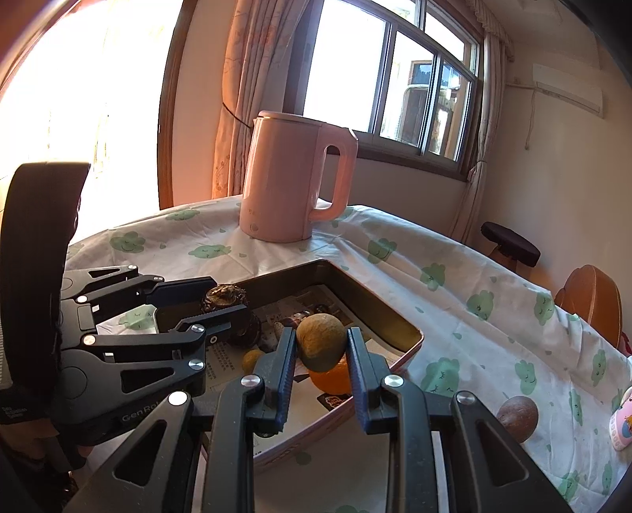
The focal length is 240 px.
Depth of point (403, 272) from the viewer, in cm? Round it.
Approximately 35 cm.

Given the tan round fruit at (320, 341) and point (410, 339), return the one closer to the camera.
The tan round fruit at (320, 341) is closer to the camera.

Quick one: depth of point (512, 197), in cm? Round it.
169 cm from the camera.

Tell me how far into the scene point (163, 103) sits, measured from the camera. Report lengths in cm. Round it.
Maybe 63 cm.

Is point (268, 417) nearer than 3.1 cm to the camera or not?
No.

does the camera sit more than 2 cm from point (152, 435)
Yes.

